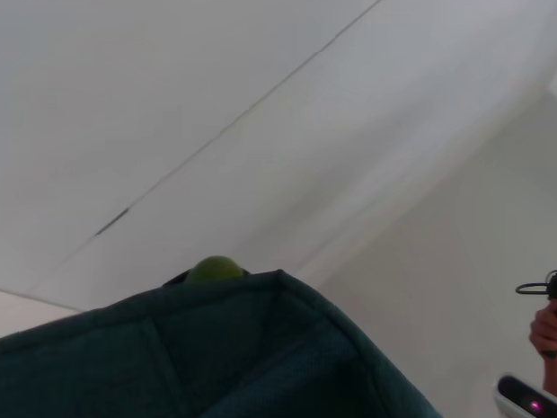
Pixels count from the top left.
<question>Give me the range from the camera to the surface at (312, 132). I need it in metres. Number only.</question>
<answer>0.750</answer>
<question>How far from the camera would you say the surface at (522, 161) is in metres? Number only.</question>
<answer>1.647</answer>
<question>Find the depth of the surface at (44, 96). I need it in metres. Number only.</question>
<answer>0.397</answer>
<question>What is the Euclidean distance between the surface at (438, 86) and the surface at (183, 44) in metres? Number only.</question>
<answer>0.623</answer>
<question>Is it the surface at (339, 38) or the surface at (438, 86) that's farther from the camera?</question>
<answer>surface at (438, 86)</answer>
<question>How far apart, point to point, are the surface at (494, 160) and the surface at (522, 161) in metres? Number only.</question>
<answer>0.078</answer>
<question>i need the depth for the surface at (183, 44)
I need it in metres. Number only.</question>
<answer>0.449</answer>
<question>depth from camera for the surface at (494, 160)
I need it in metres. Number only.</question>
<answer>1.656</answer>
